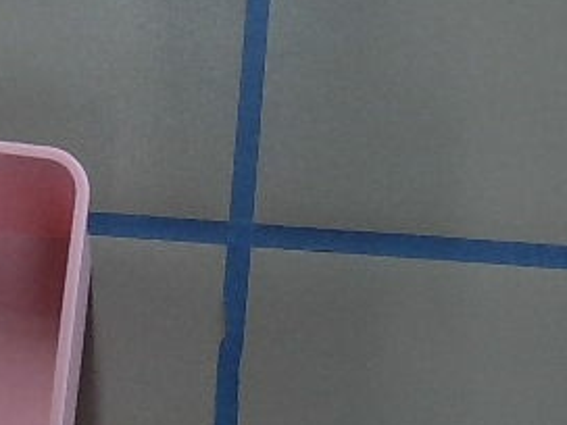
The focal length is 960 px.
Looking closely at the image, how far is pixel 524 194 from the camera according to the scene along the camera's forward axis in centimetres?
43.7

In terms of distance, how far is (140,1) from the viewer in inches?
17.28

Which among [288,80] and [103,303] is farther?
[288,80]

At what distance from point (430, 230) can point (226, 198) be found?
0.293 feet

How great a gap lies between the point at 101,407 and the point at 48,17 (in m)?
0.175

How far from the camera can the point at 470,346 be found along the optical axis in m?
0.420

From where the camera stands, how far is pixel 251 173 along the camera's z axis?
1.399 feet

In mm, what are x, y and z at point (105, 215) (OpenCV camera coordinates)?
(-77, 1, 416)

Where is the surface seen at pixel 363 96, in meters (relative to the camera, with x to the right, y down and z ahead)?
(0.034, -0.050, 0.439)

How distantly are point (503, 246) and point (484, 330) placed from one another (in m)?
0.037

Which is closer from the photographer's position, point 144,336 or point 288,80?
point 144,336

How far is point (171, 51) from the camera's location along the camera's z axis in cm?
43.5

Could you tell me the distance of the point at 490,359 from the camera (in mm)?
419

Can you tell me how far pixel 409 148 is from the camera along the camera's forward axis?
43.6cm

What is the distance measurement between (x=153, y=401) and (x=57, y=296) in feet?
0.199

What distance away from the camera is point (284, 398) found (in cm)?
40.6

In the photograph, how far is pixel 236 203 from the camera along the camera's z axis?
0.423m

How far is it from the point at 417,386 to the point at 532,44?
0.527 feet

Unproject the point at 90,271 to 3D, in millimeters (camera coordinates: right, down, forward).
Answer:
(-83, 25, 408)

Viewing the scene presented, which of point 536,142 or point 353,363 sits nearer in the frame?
point 353,363

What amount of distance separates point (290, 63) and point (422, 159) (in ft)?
0.235
